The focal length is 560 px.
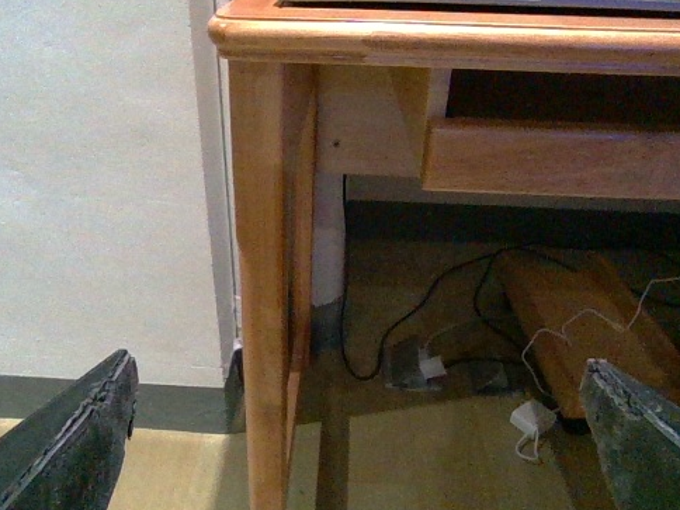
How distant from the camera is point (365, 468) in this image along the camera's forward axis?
2.975 feet

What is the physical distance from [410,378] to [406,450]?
0.529 ft

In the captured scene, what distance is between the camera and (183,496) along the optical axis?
848 millimetres

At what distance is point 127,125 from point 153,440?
538mm

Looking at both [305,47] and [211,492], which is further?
[211,492]

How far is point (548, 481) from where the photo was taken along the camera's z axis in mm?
911

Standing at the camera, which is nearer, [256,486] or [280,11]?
[280,11]

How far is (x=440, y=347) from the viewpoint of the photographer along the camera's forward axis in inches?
45.84

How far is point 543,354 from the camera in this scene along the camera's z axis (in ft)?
3.610

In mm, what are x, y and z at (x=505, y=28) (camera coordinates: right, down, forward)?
(97, -134, 336)

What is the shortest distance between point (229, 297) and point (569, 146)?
61.6 cm

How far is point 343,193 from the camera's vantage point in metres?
0.957

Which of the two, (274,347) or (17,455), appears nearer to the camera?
(17,455)

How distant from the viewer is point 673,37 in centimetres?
33.7

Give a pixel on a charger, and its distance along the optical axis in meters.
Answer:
(531, 416), 1.000 meters

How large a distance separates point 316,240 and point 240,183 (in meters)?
0.586

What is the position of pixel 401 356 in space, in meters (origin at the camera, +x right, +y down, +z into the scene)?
(0.121, 0.202, 1.128)

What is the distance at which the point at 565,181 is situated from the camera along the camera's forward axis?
0.364 meters
